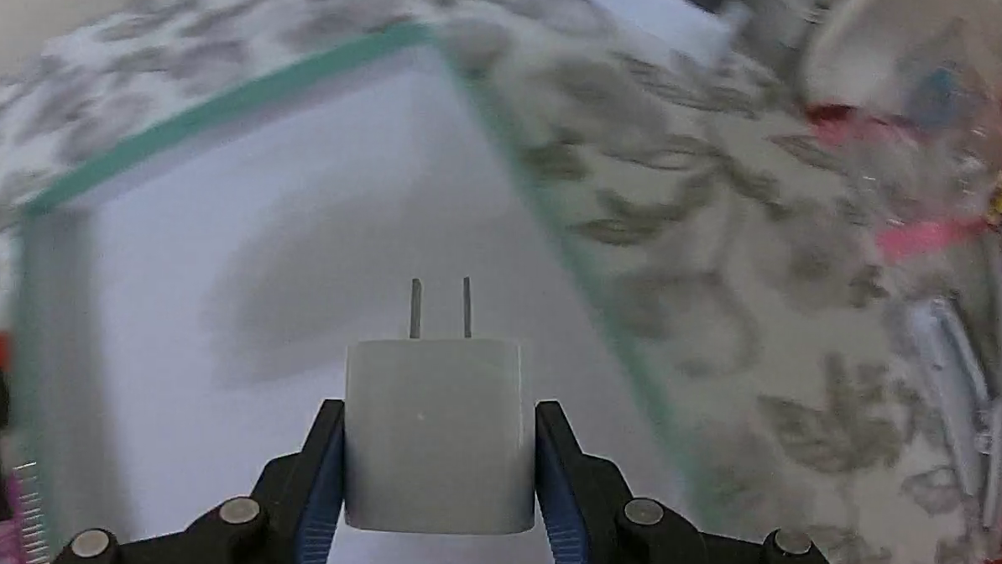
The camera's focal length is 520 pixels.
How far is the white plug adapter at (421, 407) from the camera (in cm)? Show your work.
Actual size ~ 3.7 cm
Opposite edges: (346, 407), (524, 407)
Size in pixels = 524 - 346 = 178 px
Distance = focal length * actual size / size in pixels = 520 * 3.7 / 178 = 10.8 cm
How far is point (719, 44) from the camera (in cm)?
23.7
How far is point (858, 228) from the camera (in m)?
0.204
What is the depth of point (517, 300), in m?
0.197
